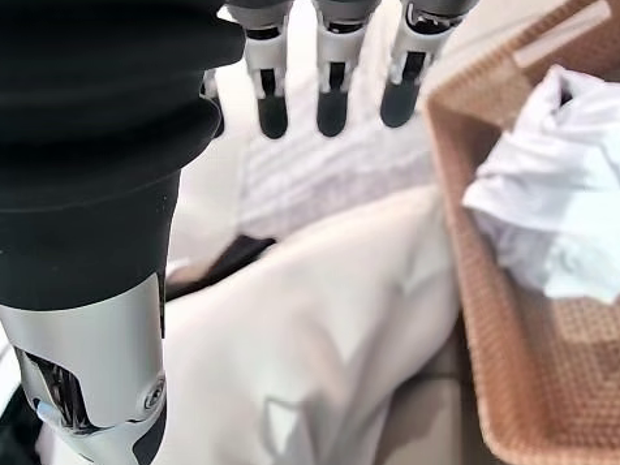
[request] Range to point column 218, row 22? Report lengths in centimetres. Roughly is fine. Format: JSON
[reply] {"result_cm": 6}
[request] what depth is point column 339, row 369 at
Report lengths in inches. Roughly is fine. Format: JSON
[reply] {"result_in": 14}
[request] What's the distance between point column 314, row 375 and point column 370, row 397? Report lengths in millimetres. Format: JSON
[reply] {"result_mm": 56}
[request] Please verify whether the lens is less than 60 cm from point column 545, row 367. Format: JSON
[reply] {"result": true}
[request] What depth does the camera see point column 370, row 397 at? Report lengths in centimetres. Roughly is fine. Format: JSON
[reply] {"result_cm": 37}
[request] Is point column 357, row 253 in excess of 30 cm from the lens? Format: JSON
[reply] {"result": true}
